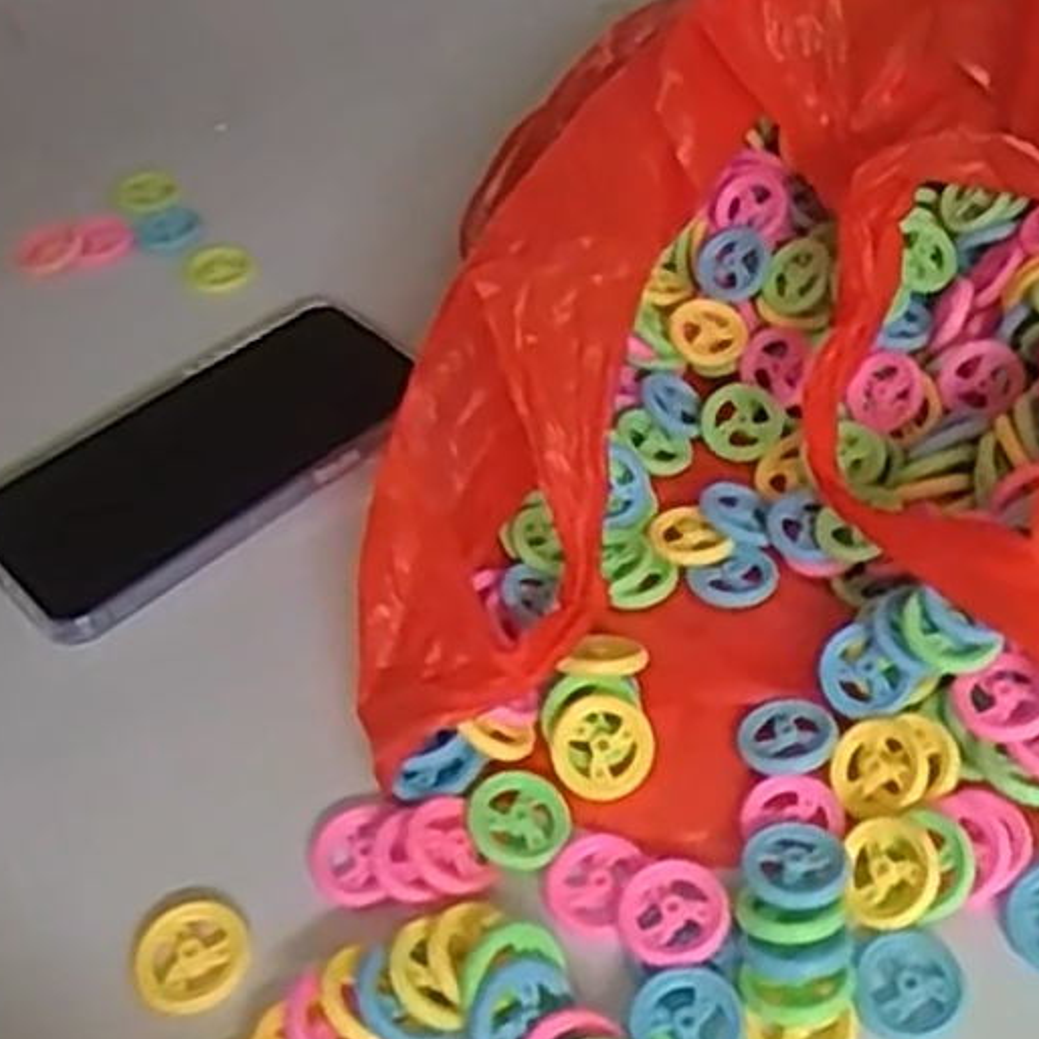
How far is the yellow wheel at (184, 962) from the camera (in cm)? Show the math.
Opposite edges: (191, 894), (191, 1015)
Actual size ≈ 3.2 cm
Size in pixels = 1015 - 894 = 121 px
Focal length ≈ 1420 px
Distance = focal length · actual size / size in pixels = 1420 · 3.2 / 121 = 37.6 cm
